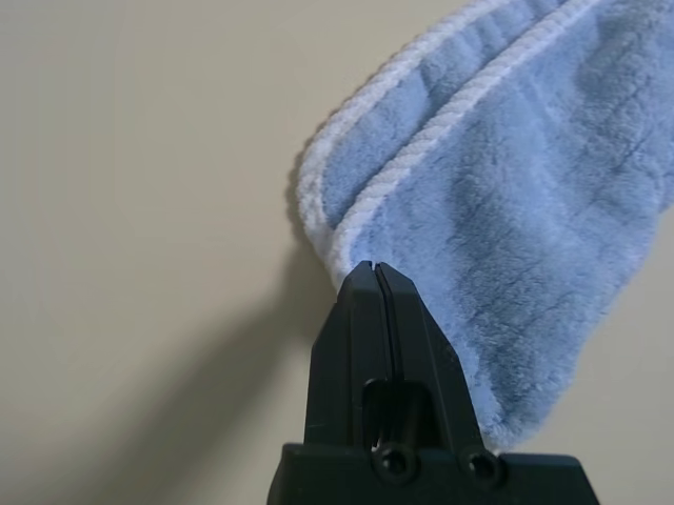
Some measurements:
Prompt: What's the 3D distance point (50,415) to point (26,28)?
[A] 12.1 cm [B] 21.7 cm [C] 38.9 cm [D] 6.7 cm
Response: [A]

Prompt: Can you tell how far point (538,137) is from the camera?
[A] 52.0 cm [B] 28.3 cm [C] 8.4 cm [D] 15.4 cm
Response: [D]

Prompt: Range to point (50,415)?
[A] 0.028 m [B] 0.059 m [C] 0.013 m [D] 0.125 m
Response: [D]

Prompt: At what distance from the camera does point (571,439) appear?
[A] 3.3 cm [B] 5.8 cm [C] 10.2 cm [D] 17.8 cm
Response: [D]

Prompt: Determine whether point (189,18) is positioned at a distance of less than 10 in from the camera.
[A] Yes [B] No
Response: [A]

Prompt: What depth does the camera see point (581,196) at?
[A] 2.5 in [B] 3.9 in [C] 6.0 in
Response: [C]

